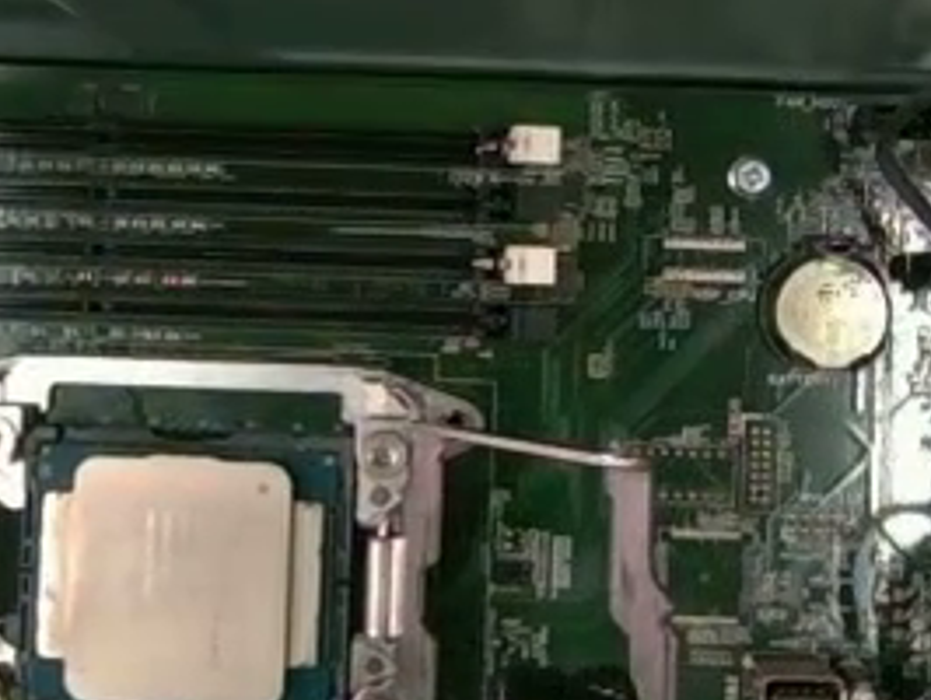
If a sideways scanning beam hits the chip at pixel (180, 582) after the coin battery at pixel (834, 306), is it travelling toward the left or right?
left

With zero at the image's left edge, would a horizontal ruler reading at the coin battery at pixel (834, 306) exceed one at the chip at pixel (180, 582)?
yes

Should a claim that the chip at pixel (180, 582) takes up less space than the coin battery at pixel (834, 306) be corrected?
yes

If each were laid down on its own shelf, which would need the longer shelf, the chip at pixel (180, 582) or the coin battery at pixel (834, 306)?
the chip

